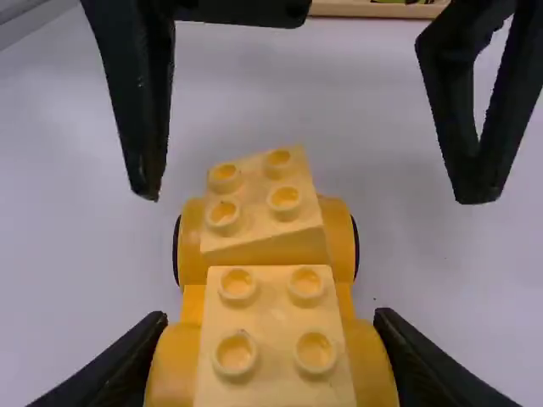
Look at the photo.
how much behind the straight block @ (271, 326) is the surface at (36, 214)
3.3 inches.
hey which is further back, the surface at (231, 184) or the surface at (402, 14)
The surface at (402, 14).
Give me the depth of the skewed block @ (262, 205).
3.5 inches.
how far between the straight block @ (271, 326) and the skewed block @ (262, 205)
1.2 inches.
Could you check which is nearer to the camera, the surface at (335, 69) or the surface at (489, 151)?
The surface at (489, 151).
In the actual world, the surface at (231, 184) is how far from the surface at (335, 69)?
8.4 inches.
